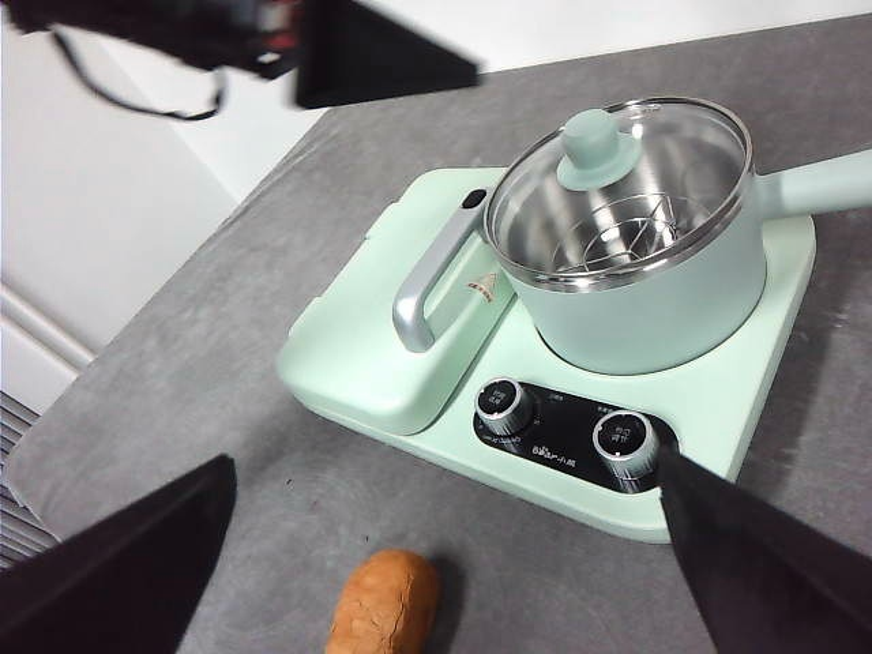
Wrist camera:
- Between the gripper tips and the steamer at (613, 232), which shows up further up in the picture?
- the steamer at (613, 232)
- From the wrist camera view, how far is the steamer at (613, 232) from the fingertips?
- about 11.8in
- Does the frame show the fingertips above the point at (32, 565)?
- yes
